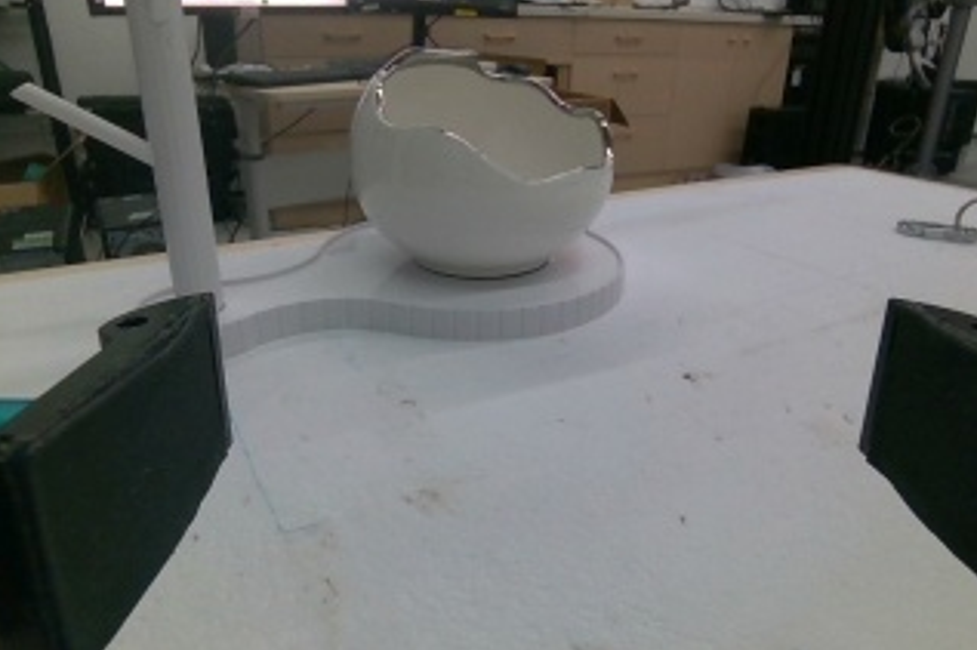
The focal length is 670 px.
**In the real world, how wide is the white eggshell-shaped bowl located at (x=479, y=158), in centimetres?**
My estimate is 12.3cm.

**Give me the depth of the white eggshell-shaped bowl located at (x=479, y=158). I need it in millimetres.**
Its depth is about 289mm.

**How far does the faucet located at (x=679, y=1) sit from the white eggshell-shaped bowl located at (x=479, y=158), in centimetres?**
Approximately 331.0cm.

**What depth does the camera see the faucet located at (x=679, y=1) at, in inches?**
Close to 125.0in.

